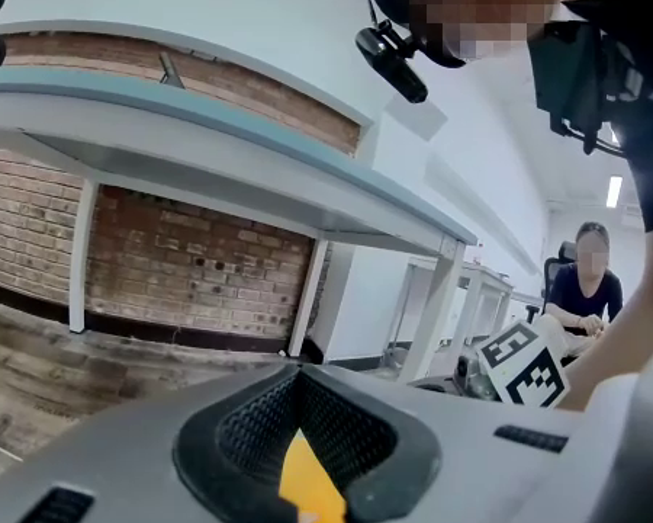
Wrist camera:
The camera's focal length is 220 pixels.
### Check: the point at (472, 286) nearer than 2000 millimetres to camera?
Yes.

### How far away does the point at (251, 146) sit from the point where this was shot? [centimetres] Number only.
23.2

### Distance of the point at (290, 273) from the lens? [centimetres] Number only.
112.1

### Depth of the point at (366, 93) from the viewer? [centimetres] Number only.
105.2

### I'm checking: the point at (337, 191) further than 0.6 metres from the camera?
No.

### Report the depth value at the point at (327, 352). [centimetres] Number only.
109.7

